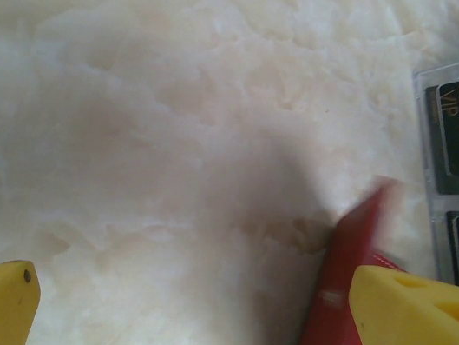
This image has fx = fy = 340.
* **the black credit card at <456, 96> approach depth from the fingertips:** 18 cm
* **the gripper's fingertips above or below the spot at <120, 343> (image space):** above
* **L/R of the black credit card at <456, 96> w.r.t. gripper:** right
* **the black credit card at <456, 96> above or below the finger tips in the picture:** above
